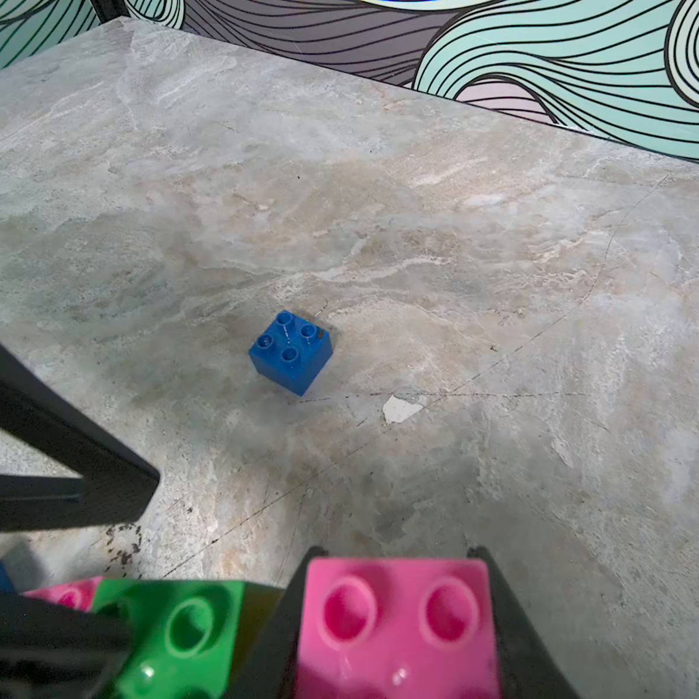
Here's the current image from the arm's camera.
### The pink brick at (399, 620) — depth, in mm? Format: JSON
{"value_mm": 65}

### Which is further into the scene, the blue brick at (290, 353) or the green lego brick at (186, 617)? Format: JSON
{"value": "blue brick"}

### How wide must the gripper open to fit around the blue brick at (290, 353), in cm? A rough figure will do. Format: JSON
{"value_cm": 4}

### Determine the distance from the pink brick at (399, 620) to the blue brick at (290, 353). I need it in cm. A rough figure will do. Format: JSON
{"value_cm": 16}

